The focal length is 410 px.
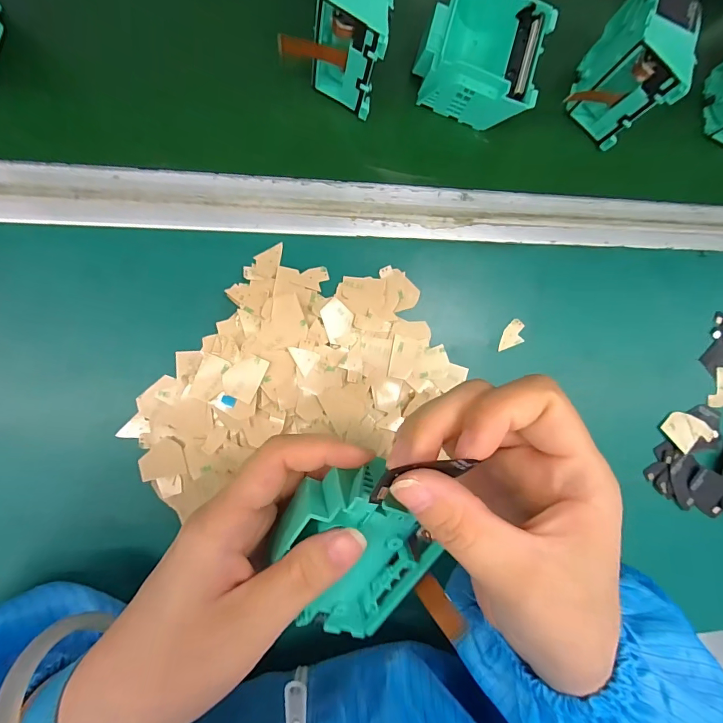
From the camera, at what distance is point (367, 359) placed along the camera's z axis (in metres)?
0.276

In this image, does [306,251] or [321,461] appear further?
[306,251]

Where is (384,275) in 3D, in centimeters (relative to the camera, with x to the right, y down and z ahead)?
(1.5, -6.1, 28.7)

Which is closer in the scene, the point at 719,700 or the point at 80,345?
the point at 719,700

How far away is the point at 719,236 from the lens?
32.7 cm

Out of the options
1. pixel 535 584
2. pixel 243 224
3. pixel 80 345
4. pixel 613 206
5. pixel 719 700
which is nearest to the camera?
pixel 535 584

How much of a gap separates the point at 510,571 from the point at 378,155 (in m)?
0.304

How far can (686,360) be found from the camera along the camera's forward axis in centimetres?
32.7

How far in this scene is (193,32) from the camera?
0.357 m

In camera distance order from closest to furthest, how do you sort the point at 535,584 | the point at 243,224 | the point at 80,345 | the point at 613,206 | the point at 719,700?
the point at 535,584 < the point at 719,700 < the point at 243,224 < the point at 613,206 < the point at 80,345

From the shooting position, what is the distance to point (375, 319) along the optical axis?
0.922 feet

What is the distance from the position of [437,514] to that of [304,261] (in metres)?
0.197

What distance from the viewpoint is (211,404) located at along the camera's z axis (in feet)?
0.859

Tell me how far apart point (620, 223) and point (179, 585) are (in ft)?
1.204

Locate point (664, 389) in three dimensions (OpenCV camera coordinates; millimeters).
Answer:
(239, 22, 324)

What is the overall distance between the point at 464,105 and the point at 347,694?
0.362 metres

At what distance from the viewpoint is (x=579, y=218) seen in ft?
1.026

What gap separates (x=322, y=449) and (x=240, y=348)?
0.120m

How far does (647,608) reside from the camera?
0.618ft

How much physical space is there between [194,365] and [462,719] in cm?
24.1

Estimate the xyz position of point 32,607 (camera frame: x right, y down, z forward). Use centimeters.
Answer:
(-16.4, 12.2, 21.1)

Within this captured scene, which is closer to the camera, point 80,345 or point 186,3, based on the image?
point 186,3

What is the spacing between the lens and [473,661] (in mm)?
197
